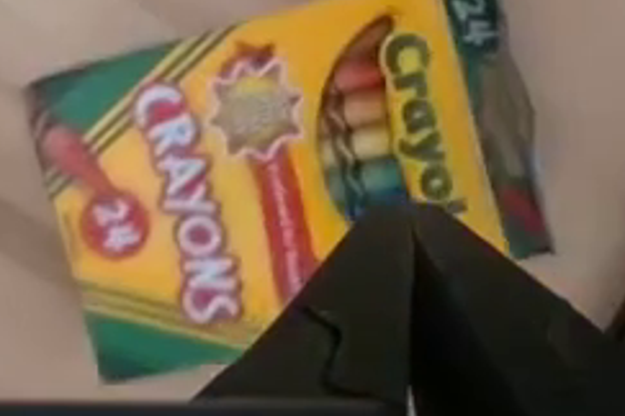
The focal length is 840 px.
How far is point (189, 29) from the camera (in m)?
0.211
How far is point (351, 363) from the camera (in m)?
0.064
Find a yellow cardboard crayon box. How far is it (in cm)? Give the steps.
Position in the image: (227, 139)
Edges: (66, 238), (529, 109)
Size in pixels = sqrt((529 - 66)^2 + (238 - 109)^2) = 481 px
Actual size: about 11.3 cm
Distance from the camera = focal length * actual size / size in pixels = 840 * 11.3 / 481 = 19.7 cm
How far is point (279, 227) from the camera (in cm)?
18.5
